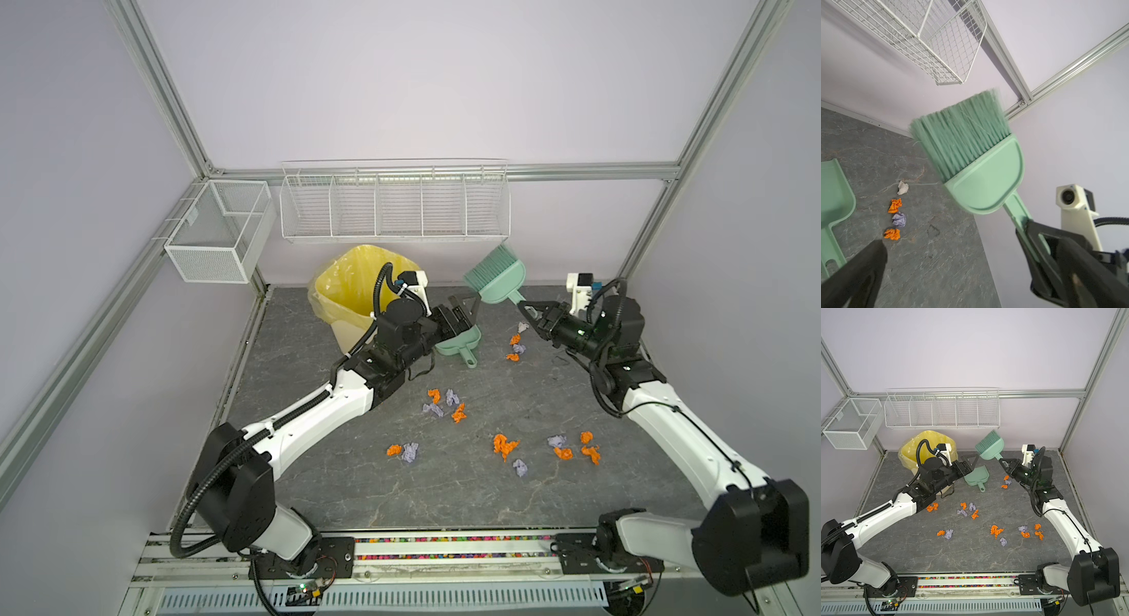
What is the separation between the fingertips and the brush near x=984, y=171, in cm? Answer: My estimate: 9.4 cm.
